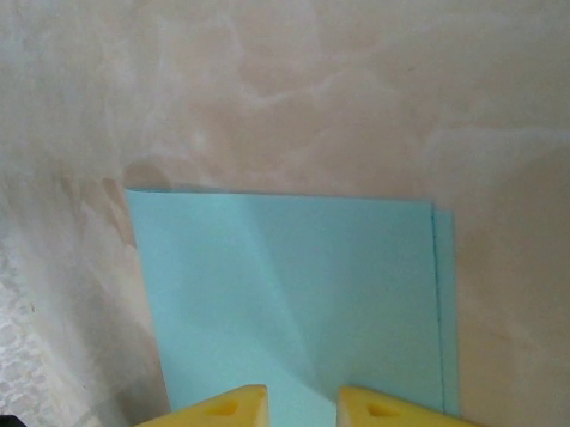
Is the spot at (x=315, y=148) more than 4 centimetres from where the picture was taken?
Yes.
Work out whether the spot at (x=224, y=219) or the spot at (x=262, y=28) is the more distant one.
The spot at (x=224, y=219).
Give me the range from the camera to the spot at (x=234, y=252).
10.6 centimetres.
Checking: how far is the spot at (x=407, y=358) from my camera right now?
7.8 centimetres.
What is the depth value of the spot at (x=279, y=264)?
9.6 centimetres.
